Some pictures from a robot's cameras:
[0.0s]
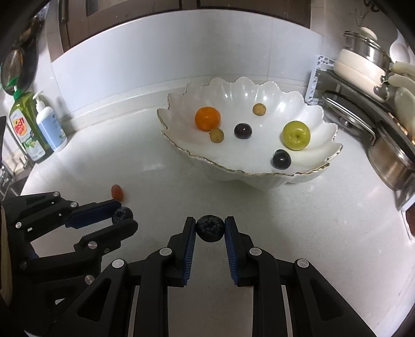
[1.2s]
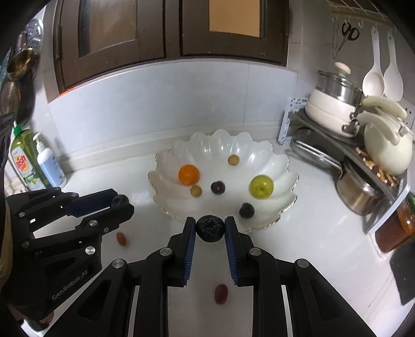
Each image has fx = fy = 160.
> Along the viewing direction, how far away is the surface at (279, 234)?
261 mm
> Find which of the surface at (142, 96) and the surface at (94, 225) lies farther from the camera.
The surface at (142, 96)
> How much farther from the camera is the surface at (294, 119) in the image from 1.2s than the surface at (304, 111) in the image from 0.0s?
170 mm
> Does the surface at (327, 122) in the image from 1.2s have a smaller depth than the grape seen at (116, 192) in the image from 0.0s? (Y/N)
N
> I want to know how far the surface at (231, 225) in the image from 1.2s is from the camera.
107 mm
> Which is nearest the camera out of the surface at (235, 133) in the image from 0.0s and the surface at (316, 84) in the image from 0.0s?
The surface at (235, 133) in the image from 0.0s
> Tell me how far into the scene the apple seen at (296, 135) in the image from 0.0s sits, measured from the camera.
211 mm
